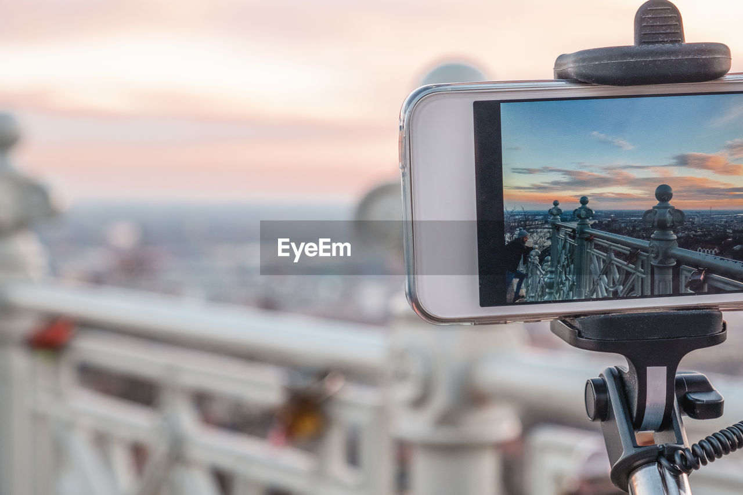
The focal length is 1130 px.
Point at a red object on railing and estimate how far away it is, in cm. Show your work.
Position in the image: (53, 334)
Edge pixels: (29, 344), (75, 325)
Span in pixels = √((75 − 29)² + (344 − 325)²) = 50 px
Actual span ≈ 6.0 cm
Distance = focal length × actual span / span in pixels = 1130 × 6.0 / 50 = 135.6 cm
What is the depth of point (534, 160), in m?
0.418
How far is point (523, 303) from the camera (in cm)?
42.3
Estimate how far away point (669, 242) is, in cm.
41.9
